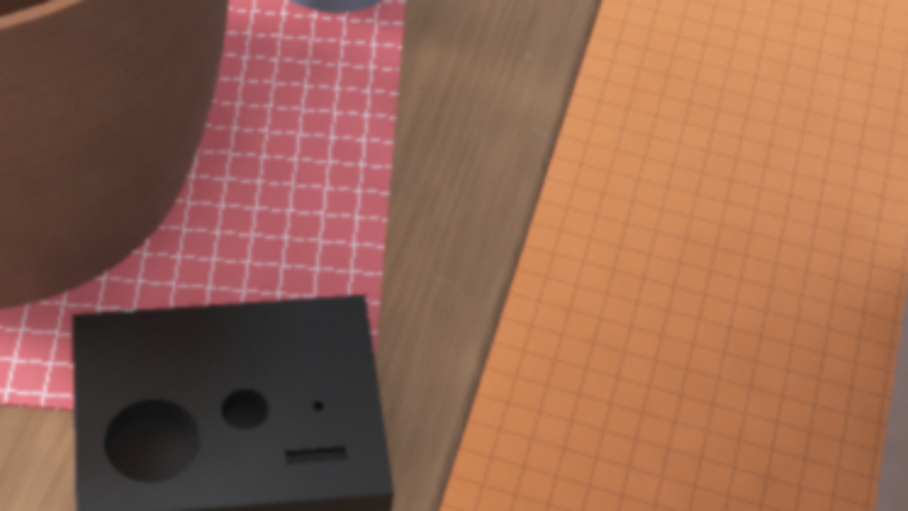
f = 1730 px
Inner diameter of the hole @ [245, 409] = 0.018 meters
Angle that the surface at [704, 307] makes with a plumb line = 90°
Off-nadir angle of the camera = 37°
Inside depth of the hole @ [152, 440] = 0.012 meters
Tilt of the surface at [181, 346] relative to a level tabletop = 0°
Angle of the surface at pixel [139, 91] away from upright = 3°
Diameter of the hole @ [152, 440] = 0.035 meters
